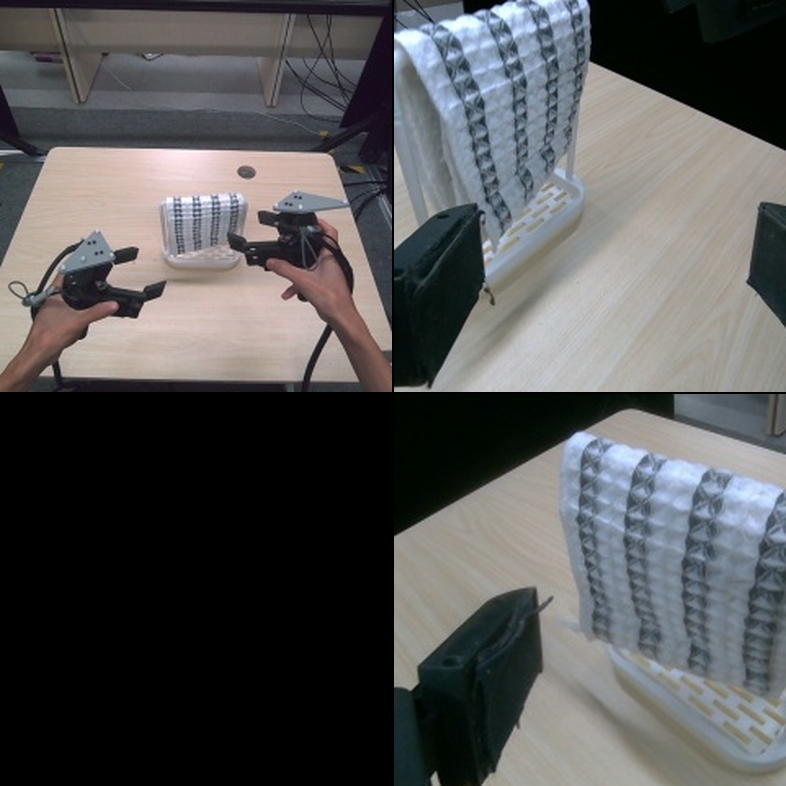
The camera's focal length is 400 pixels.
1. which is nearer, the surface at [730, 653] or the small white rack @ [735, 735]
The surface at [730, 653].
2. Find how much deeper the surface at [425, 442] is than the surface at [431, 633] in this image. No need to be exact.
77 centimetres.
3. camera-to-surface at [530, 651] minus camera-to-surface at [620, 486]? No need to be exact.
-10 centimetres.
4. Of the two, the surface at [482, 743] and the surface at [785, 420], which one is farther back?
The surface at [785, 420].
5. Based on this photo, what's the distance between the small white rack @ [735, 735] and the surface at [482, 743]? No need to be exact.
24 centimetres.
